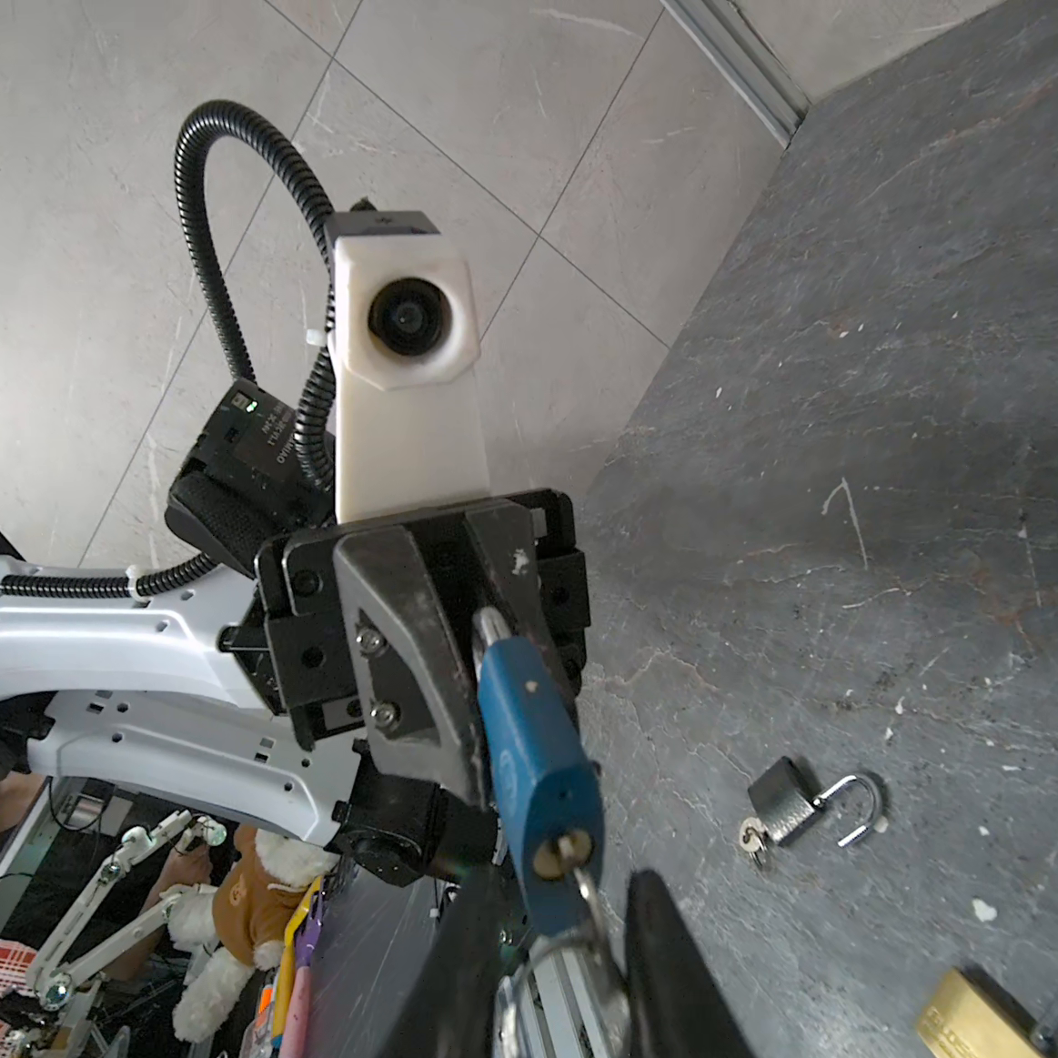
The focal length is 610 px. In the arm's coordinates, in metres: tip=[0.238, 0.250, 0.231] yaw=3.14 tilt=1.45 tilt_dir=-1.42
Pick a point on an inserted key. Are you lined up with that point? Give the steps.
Inserted key: pixel (583, 883)
Spot straight below the gripper: (554, 895)
Offset right in the image ≈ 0.004 m
Offset up in the image ≈ 0.001 m
Image right, in the arm's axes = (cos(yaw), sin(yaw)) = (cos(3.14), sin(3.14)) = (-1.000, 0.002)
Image up, in the arm's axes = (-sin(yaw), cos(yaw)) = (-0.002, -1.000)
Move = offset right * image right + offset up * image up = 0.004 * (-1.000, 0.002) + 0.001 * (-0.002, -1.000) = (-0.004, -0.001) m
New position = tip + move = (0.238, 0.250) + (-0.004, -0.001) = (0.234, 0.249) m
Length of the move = sqrt((-0.004)^2 + (-0.001)^2) = 0.004 m
Lined up (within 0.02 m)? 0.004 < 0.02, so yes
